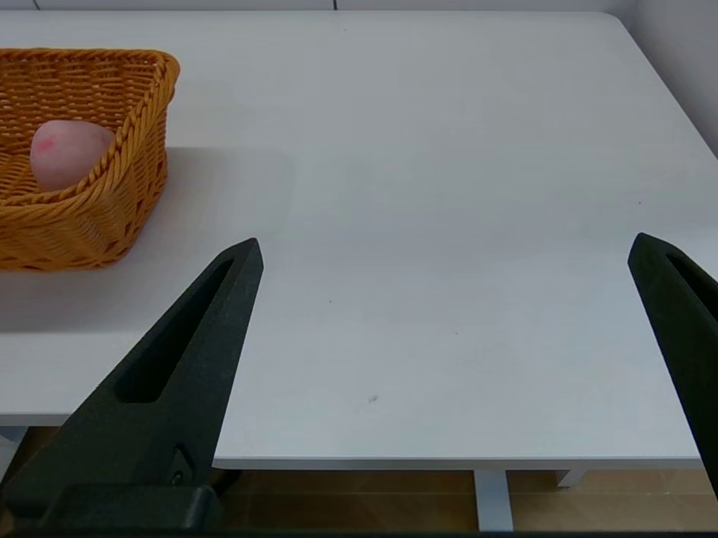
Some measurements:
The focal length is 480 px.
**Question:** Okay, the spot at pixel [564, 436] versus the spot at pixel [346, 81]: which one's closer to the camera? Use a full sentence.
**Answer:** Between the spot at pixel [564, 436] and the spot at pixel [346, 81], the lens is nearest to the spot at pixel [564, 436].

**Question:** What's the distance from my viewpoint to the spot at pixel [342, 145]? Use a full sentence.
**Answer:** The camera sees the spot at pixel [342, 145] at a depth of 42.0 centimeters.

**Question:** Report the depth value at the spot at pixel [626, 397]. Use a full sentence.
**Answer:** The estimated depth of the spot at pixel [626, 397] from the camera is 24.6 centimeters.

